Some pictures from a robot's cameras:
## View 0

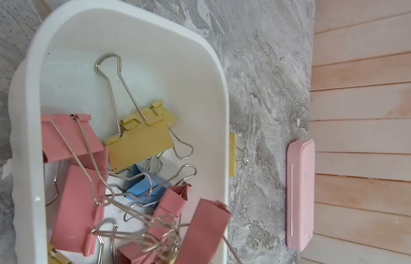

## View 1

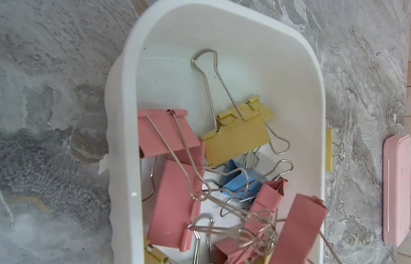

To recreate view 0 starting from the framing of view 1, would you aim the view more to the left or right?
right
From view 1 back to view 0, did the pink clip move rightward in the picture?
no
